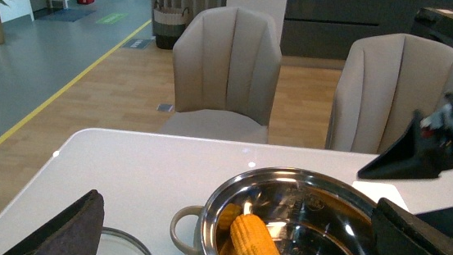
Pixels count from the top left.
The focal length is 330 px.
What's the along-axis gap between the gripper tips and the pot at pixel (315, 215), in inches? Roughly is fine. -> Estimated 10 inches.
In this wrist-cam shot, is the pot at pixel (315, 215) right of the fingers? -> yes
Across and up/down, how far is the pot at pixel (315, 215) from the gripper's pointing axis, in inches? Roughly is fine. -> It's 6 inches to the right and 10 inches down in the gripper's frame.
